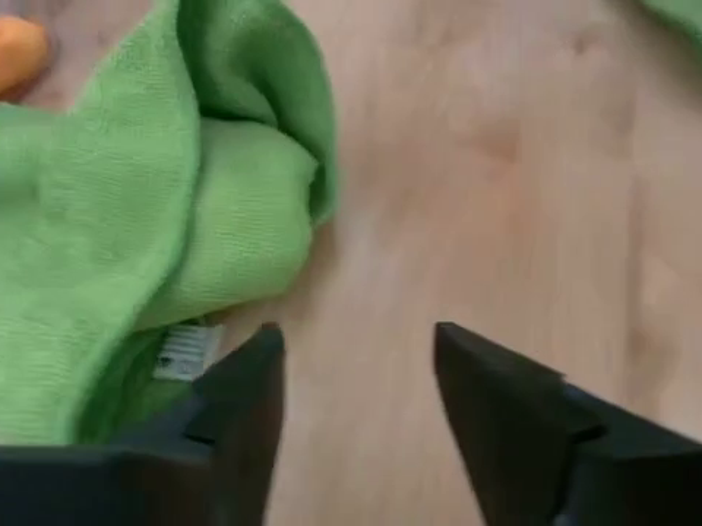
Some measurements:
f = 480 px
Query: What distance separates the crumpled towel located at <106, 249> from the camera?
Result: I'd say 140 mm.
Query: For this image, determine the depth of the point at <104, 333>.
Result: It's about 117 mm away.
Query: Which lies at the greater depth: the point at <604, 405> or the point at <10, 164>?
Result: The point at <10, 164> is the more distant one.
